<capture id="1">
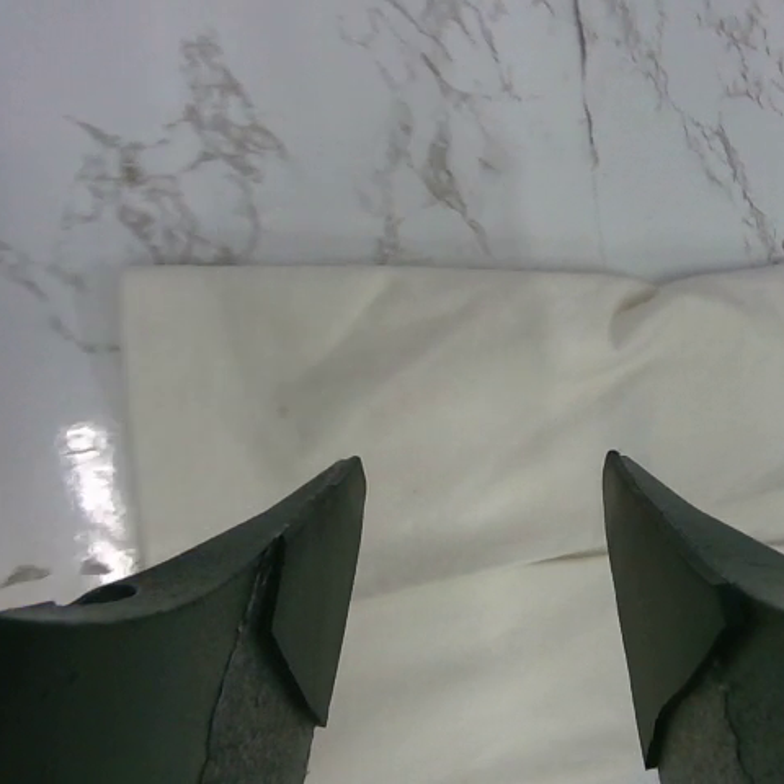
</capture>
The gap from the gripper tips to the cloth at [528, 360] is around 5.2 in.
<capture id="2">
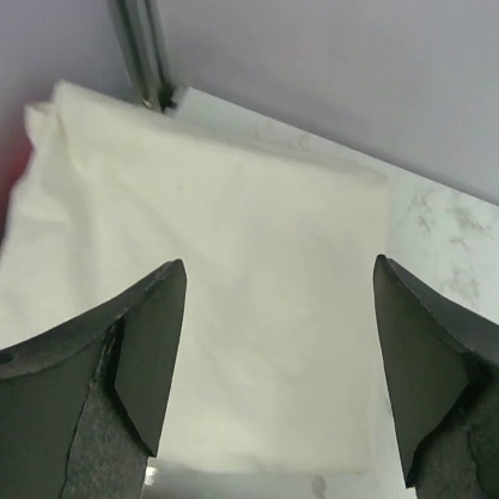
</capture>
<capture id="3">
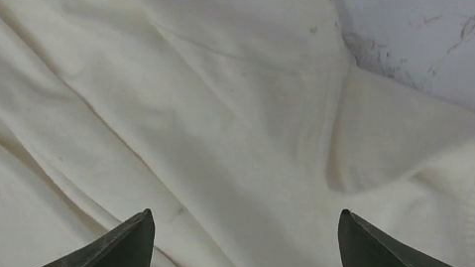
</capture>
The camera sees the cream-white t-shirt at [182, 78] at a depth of 9.2 in.
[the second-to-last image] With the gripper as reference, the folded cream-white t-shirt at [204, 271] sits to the left.
